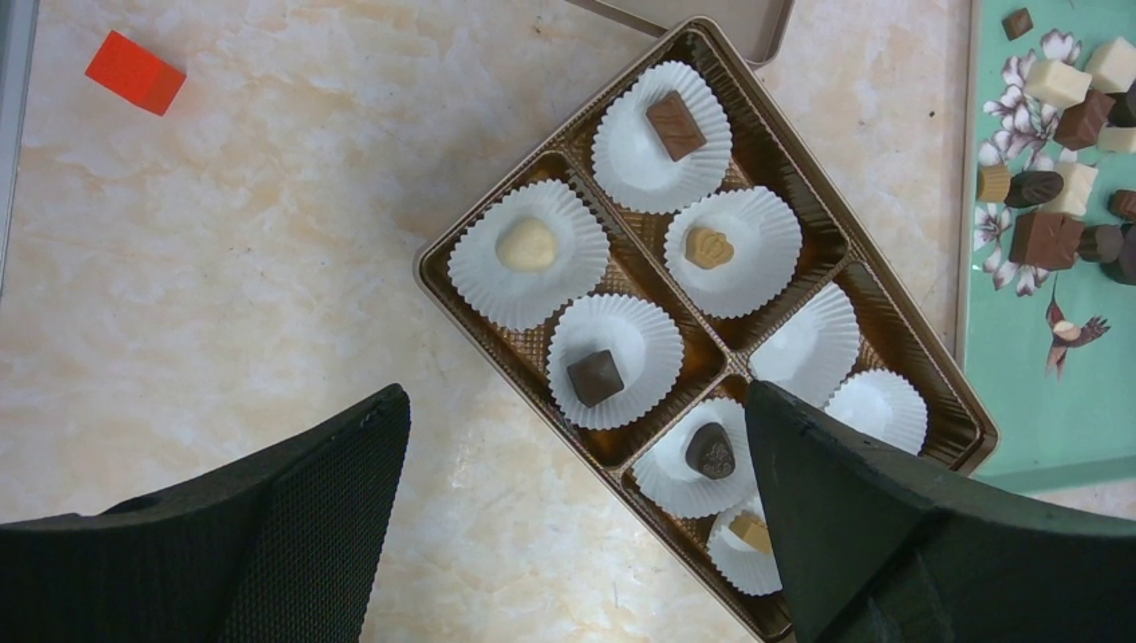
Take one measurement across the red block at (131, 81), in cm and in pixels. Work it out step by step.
Real span: about 2.5 cm
Edges: (122, 97), (149, 52)
Apparent span = sqrt((149 - 122)^2 + (97 - 52)^2) = 52 px
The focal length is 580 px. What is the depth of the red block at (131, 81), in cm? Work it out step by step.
Depth = focal length * real span / apparent span = 580 * 2.5 / 52 = 27.9 cm
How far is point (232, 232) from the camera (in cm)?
31.1
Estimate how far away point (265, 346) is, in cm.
32.1
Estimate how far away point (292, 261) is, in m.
0.319
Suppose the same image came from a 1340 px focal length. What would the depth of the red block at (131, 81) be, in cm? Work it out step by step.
Depth = focal length * real span / apparent span = 1340 * 2.5 / 52 = 64.4 cm
